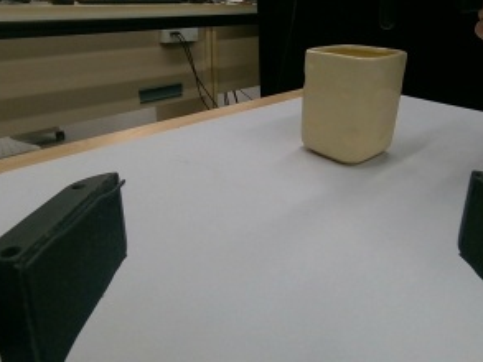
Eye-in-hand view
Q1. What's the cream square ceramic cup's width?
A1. about 9.6 cm

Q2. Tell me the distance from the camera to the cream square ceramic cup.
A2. about 32.6 cm

